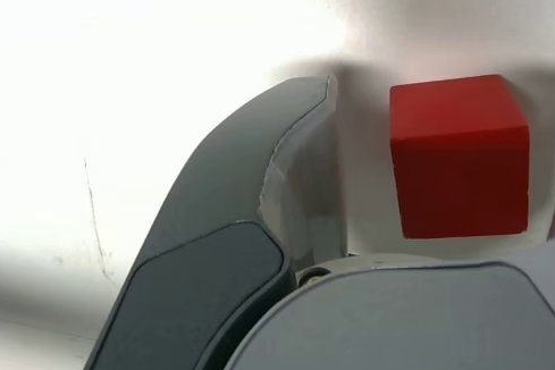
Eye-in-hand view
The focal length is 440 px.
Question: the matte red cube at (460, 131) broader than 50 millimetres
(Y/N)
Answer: N

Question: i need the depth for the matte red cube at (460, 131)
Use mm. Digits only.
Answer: 123

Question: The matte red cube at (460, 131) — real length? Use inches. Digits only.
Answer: 2.1

